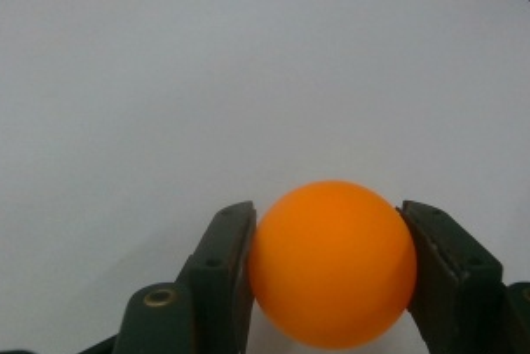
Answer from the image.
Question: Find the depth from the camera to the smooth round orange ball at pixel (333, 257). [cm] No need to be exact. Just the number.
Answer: 8

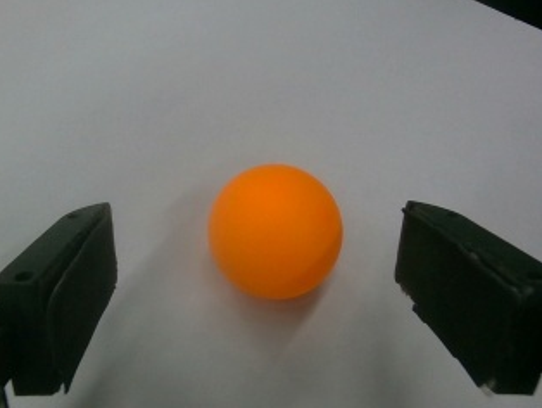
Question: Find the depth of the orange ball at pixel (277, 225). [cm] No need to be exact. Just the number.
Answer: 10

